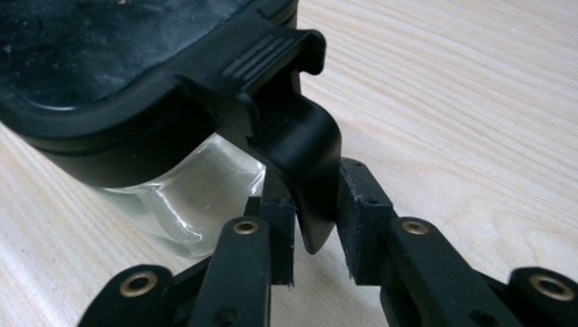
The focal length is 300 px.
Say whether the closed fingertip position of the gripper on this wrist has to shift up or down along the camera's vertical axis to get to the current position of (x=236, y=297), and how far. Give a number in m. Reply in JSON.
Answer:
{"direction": "down", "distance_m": 0.017}

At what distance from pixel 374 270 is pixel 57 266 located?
0.126 metres

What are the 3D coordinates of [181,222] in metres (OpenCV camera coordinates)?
(-0.047, 0.026, 0.130)

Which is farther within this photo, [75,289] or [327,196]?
[75,289]

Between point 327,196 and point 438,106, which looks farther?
point 438,106

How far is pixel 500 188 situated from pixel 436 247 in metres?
0.106

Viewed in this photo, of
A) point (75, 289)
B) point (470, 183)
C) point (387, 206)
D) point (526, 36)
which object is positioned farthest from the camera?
point (526, 36)

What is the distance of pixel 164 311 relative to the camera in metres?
0.054

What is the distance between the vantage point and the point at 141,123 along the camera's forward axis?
7.1 cm

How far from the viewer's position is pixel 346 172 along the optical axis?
0.295ft

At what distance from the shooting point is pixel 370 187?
0.081 m

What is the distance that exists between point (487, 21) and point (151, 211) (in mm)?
254

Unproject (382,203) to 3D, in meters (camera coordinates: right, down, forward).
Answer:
(0.023, 0.010, 0.074)

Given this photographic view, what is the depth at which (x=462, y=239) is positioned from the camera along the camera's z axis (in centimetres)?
12.9

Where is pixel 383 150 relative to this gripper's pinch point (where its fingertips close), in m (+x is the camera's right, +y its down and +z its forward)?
(0.040, -0.013, 0.041)

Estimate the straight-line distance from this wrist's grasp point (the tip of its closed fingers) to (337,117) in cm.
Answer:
6.3

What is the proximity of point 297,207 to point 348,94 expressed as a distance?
11.4 centimetres

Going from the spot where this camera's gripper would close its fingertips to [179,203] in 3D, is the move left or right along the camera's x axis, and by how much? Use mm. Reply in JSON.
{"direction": "left", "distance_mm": 58}

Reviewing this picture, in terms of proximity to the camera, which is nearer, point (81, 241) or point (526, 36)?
point (81, 241)

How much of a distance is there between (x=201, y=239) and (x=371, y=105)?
115 mm

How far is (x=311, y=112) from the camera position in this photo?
0.072m

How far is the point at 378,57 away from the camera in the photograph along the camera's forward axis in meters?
0.191

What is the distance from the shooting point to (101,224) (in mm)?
131

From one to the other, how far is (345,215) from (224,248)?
3.8 centimetres

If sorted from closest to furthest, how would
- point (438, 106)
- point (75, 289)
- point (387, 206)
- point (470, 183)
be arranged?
point (387, 206) < point (75, 289) < point (470, 183) < point (438, 106)

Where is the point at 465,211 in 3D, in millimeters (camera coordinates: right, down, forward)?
(81, 22, 135)

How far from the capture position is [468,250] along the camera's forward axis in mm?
126
